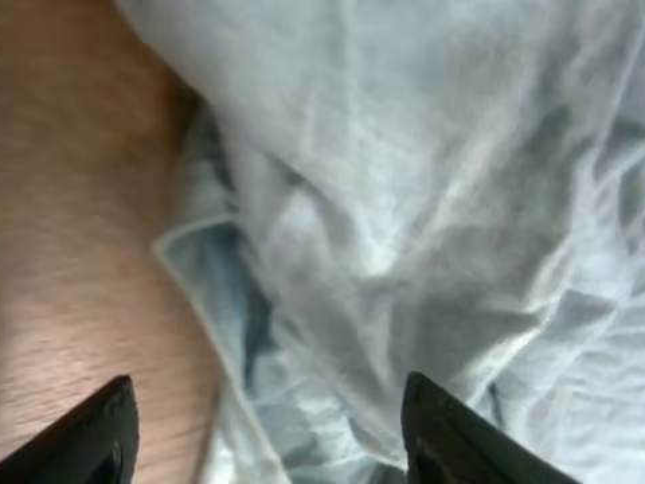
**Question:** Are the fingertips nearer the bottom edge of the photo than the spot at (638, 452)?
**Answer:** no

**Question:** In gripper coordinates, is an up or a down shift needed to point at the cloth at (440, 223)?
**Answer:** up

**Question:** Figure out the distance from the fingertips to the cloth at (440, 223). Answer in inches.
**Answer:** 2.6in

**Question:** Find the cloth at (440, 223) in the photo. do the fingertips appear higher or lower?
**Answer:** lower

